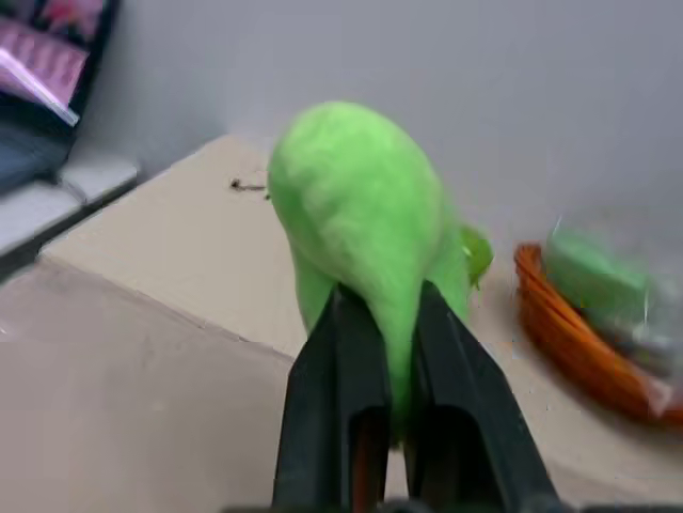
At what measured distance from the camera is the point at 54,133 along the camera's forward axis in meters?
0.604

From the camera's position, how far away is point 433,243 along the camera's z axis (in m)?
0.085

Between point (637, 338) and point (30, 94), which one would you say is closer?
point (637, 338)

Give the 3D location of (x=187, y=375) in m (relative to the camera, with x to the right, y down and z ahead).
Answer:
(-0.090, 0.068, 0.245)

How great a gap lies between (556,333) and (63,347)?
1.369 feet

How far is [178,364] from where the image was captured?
250 millimetres

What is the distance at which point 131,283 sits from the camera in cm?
28.0

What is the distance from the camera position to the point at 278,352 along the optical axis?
28.6 cm

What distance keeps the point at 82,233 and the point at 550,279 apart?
43.7 cm

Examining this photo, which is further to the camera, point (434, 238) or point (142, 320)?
point (142, 320)

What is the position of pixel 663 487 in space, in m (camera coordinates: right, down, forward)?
(0.264, 0.188, 0.343)

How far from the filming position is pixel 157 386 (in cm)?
23.3

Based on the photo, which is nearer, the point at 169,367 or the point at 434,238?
the point at 434,238

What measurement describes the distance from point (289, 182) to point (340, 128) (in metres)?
0.015

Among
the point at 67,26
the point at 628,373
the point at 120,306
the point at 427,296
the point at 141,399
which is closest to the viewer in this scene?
the point at 427,296

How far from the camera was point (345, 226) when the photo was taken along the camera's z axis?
7.8 cm

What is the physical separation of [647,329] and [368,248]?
399 mm

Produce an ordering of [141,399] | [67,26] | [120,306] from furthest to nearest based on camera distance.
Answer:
[67,26], [120,306], [141,399]

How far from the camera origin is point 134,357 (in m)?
0.245

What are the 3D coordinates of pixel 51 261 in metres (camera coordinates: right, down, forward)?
(-0.207, 0.002, 0.299)

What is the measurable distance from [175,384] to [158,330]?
45mm

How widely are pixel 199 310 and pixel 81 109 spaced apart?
48.4 cm

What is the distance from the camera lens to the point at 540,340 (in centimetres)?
44.9
